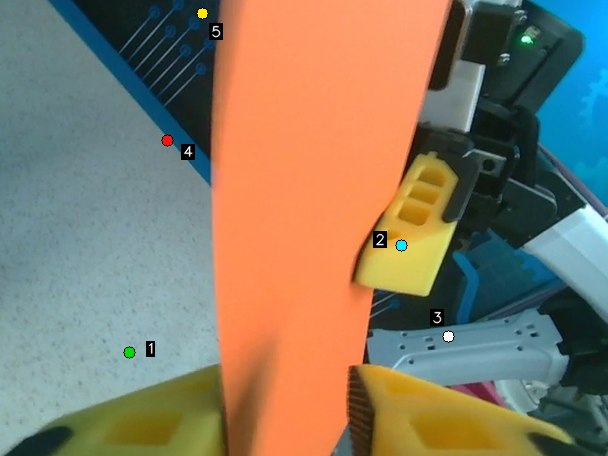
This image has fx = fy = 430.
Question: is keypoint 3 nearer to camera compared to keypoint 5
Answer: Yes.

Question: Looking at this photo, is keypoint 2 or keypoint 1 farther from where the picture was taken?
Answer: Keypoint 1.

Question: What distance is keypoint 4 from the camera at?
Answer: Roughly 66.8 cm.

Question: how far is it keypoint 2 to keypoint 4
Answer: Roughly 58.7 cm.

